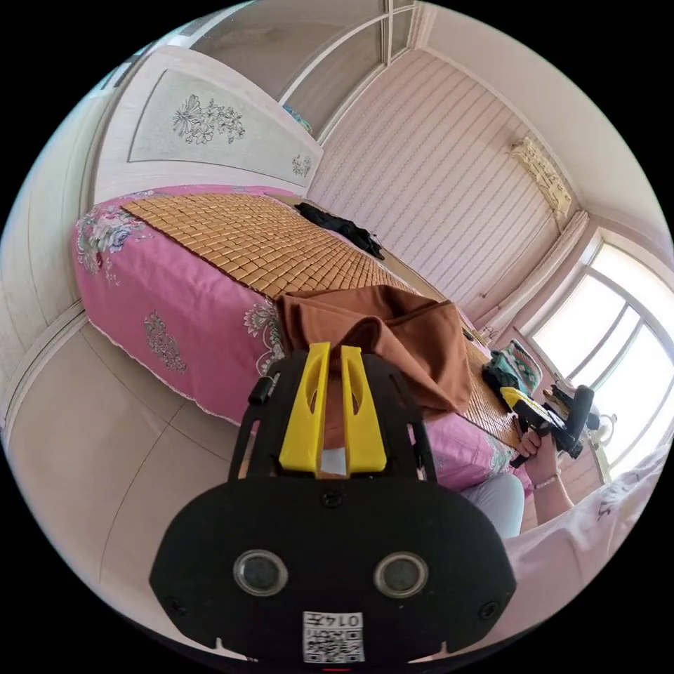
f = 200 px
Depth order question: does the point at <478, 347> come after the point at <270, 236> going away from the camera? Answer yes or no. yes
So how far away from us is the point at <193, 340> in this picture, in cm? Round it. Don't use digits. twenty-seven centimetres
Tell me the distance between the camera and the point at <367, 166>. In cm, please. Round it. Don't use digits. one hundred forty-five centimetres
